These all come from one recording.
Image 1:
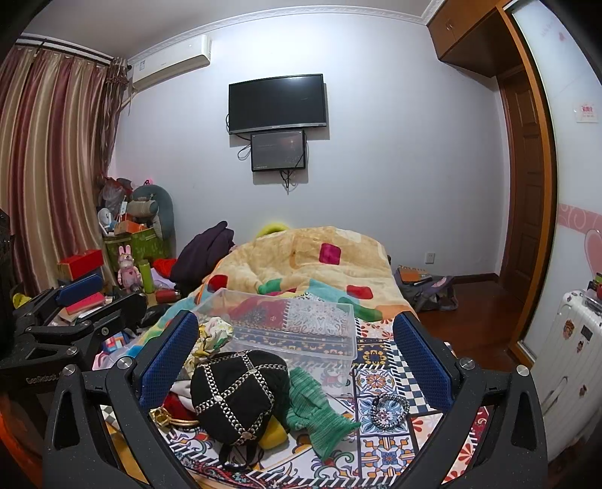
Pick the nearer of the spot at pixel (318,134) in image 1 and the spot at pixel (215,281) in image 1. Going with the spot at pixel (215,281) in image 1.
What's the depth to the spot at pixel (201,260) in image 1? It's 1.00m away.
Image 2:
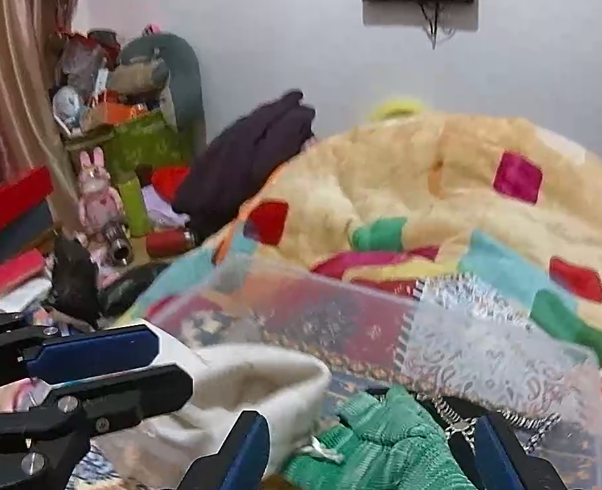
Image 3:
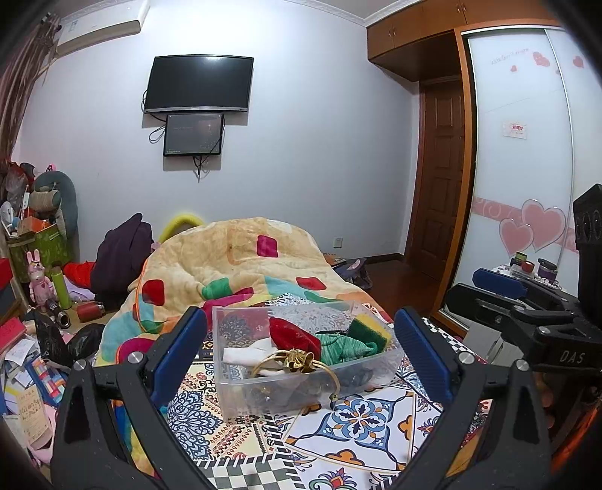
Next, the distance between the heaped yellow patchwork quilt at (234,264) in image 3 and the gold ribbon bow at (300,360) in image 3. About 0.62m, straight-line.
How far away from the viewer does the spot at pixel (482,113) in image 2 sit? 1.38m.
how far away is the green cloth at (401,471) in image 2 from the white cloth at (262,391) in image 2 Best guess: 0.07m.
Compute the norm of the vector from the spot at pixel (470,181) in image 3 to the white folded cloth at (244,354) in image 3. Best guess: 1.42m.
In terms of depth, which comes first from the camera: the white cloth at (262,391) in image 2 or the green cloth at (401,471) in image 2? Looks like the green cloth.
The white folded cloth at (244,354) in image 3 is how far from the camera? Around 0.23m.
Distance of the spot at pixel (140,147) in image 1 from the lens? Close to 1.72m.
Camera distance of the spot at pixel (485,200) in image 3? Close to 1.00m.
